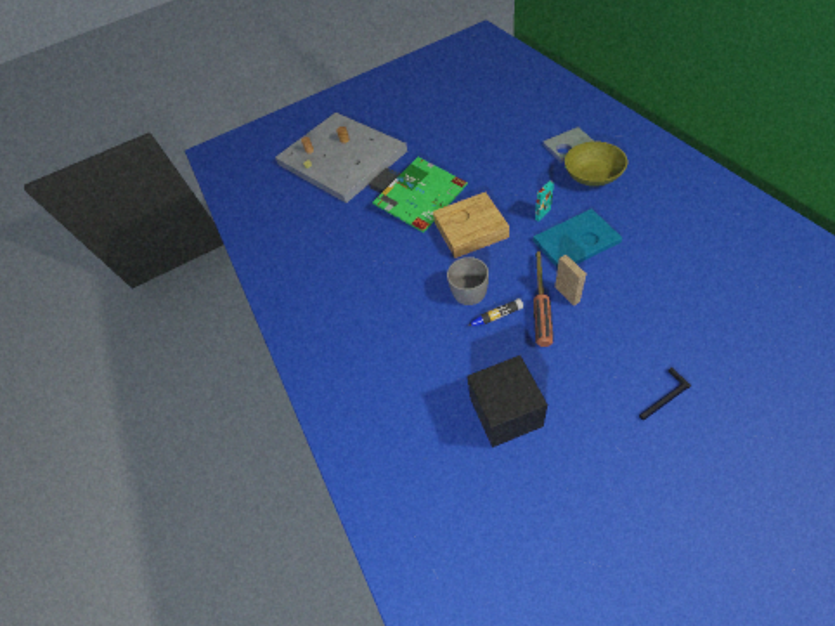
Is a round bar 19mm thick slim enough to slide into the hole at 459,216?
Yes
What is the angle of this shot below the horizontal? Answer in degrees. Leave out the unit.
55
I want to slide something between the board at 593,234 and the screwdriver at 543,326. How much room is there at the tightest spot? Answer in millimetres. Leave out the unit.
10
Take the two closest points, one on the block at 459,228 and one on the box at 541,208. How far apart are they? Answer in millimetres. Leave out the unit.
55
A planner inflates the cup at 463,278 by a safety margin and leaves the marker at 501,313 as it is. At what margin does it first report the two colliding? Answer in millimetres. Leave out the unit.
24
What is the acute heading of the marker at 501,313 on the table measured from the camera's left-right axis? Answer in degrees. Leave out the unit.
22
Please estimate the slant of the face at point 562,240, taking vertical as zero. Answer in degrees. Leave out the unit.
90
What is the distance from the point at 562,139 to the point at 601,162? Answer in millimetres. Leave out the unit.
92
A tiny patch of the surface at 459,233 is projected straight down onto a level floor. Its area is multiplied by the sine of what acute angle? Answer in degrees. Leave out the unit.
89
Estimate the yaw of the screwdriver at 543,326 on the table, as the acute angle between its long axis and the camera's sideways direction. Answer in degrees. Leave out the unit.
85
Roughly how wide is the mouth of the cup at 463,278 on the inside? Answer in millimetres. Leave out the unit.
56
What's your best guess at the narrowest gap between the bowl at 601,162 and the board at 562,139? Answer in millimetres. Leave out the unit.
16
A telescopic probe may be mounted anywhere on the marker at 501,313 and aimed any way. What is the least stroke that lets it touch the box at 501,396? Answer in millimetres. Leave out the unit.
96
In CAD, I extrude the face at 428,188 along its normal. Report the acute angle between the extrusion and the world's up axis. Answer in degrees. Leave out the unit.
9
